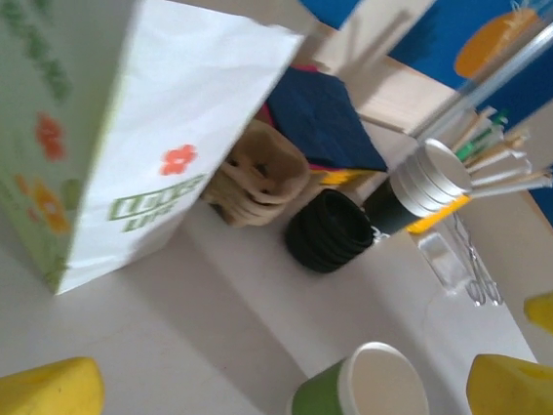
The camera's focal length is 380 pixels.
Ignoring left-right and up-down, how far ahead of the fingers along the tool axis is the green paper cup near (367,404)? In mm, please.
The green paper cup near (367,404) is 147 millimeters ahead.
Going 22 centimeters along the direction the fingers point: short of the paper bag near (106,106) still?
No.
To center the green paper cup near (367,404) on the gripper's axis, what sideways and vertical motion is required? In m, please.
Aligning the claw with the green paper cup near (367,404) in the gripper's own frame takes 0.069 meters right and 0.183 meters down.
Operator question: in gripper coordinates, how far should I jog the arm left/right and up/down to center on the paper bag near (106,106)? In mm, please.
The sideways and vertical offset from the gripper's axis to the paper bag near (106,106) is 79 millimeters left and 49 millimeters up.
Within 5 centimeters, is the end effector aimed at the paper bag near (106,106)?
No.
